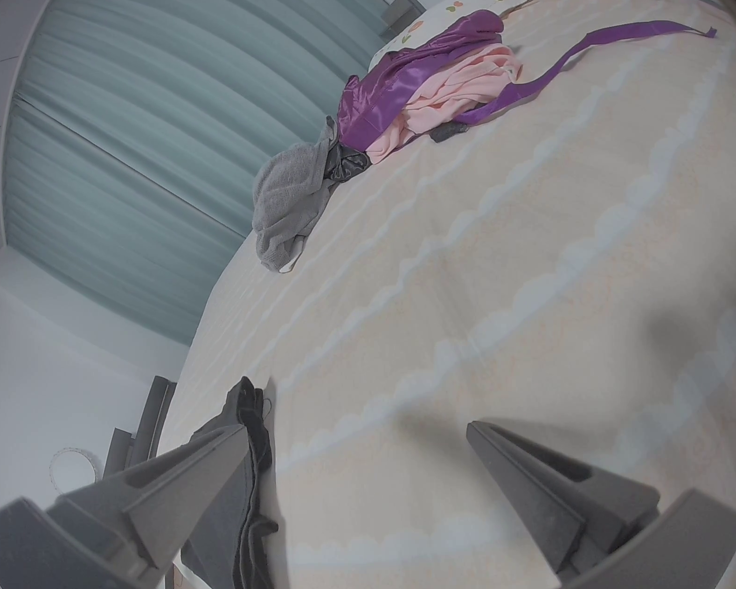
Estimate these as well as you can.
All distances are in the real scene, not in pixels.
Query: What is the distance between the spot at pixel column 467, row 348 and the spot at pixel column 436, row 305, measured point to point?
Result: around 35 millimetres
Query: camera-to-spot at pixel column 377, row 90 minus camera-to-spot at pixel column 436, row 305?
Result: around 115 millimetres
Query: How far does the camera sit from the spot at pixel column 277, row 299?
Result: around 351 millimetres
